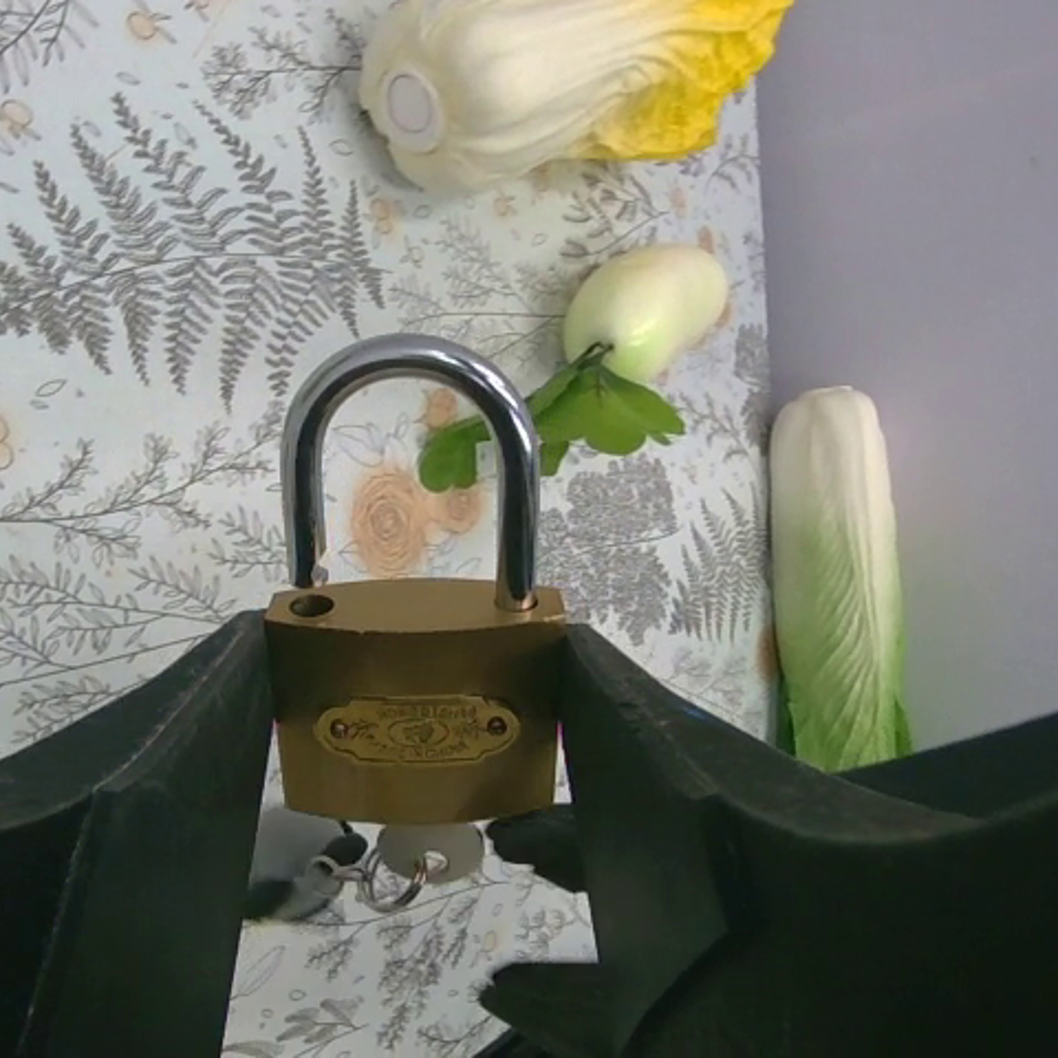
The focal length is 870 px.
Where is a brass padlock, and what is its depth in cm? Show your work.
Location: (413, 684)
Edge pixels: (292, 579), (534, 579)
Size in pixels = 534 − 292 = 242 px
True size ≈ 3.8 cm
Depth = focal length × true size / size in pixels = 870 × 3.8 / 242 = 13.7 cm
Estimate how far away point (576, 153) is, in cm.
38.3
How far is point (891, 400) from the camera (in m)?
0.583
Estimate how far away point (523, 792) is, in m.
0.145
